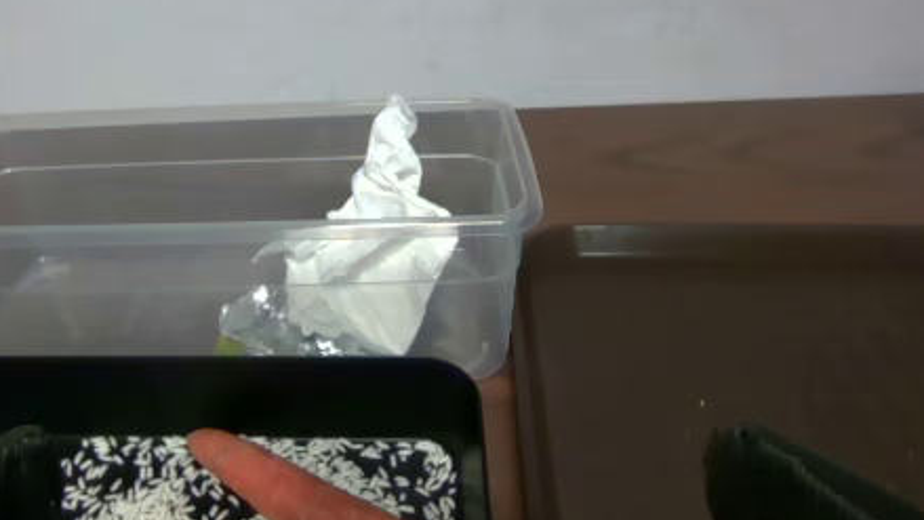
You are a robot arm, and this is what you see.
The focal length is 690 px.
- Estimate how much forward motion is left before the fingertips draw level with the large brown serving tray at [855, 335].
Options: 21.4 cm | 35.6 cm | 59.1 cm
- 21.4 cm
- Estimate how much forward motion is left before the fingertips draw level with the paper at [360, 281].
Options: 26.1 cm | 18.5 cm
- 18.5 cm
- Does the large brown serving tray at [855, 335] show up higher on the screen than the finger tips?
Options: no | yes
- yes
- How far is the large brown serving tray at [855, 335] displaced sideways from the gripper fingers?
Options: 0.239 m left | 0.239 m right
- 0.239 m right
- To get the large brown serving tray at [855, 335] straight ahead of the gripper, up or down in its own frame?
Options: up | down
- down
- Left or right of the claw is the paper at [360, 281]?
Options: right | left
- left
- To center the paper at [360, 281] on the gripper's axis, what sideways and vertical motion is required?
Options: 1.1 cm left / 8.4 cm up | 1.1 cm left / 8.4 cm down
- 1.1 cm left / 8.4 cm down
